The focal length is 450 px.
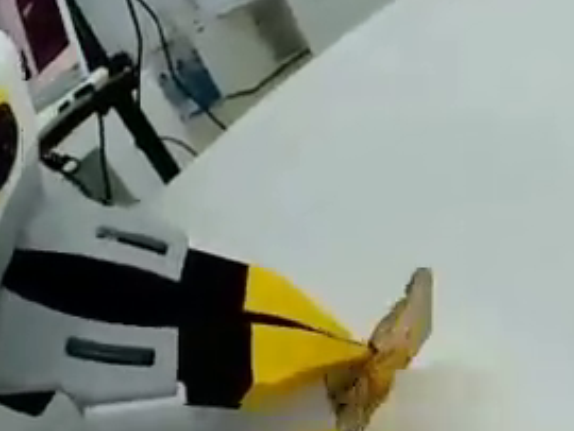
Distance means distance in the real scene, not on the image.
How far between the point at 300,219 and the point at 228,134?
9.38 inches

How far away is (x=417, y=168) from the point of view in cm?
25.4

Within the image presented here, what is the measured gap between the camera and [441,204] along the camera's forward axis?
218 mm

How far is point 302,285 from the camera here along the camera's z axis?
8.75 inches

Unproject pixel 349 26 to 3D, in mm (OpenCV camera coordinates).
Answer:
(337, -1112, 2461)

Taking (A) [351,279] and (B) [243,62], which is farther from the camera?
(B) [243,62]

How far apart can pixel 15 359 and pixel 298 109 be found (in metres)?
0.372

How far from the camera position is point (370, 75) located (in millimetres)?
421

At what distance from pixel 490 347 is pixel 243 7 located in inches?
140.91

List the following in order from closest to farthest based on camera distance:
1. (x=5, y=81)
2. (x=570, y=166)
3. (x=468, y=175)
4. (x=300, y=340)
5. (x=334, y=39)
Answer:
(x=5, y=81)
(x=300, y=340)
(x=570, y=166)
(x=468, y=175)
(x=334, y=39)

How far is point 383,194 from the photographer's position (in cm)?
25.0

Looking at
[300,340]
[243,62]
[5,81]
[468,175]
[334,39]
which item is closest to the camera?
[5,81]

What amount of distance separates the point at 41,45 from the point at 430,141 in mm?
490

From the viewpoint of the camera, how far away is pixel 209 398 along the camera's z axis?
0.410ft

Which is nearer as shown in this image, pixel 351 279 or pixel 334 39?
pixel 351 279

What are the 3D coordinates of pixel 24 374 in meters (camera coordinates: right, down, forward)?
(-0.074, 0.042, 0.103)

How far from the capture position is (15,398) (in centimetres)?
11.1

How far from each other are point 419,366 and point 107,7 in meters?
4.449

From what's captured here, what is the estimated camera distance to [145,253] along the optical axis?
0.146 metres

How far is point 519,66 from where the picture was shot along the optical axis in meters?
0.298

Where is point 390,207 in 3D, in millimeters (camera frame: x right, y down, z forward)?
(55, -5, 238)

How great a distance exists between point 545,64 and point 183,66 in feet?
12.252

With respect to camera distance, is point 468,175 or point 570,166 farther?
point 468,175
